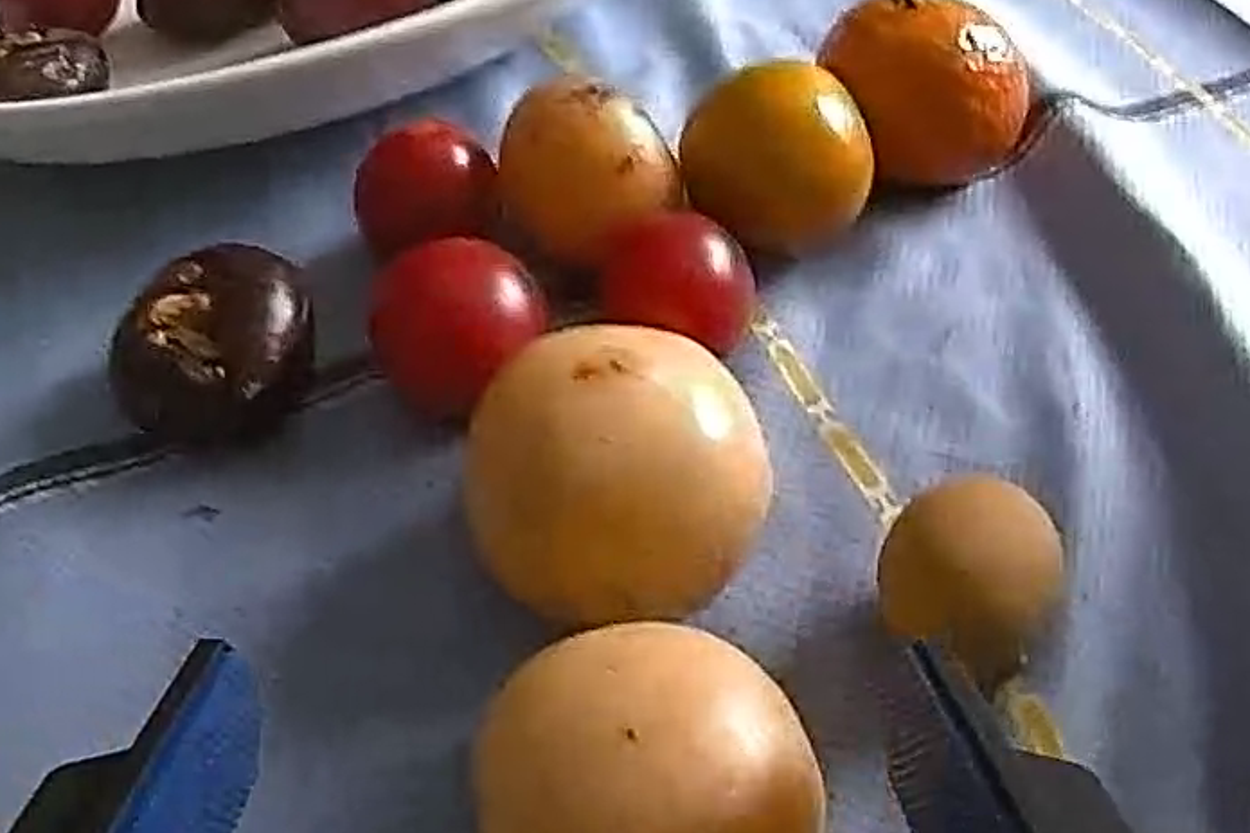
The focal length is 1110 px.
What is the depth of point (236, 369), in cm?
18.3
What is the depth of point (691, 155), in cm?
20.5
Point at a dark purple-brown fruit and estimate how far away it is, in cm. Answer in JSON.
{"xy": [214, 335], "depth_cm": 18.5}
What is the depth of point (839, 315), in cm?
20.6
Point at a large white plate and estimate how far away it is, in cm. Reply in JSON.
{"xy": [175, 99], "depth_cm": 21.1}
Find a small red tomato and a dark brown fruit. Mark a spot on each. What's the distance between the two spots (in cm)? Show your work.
Small red tomato: at (455, 310), depth ≈ 18.0 cm
Dark brown fruit: at (15, 67), depth ≈ 23.5 cm
Difference across the image ≈ 13.2 cm
Depth difference = 23.5 − 18.0 = 5.5 cm
Straight-line distance = √(difference across the image² + depth difference²) = √(13.2² + 5.5²) = 14.3 cm
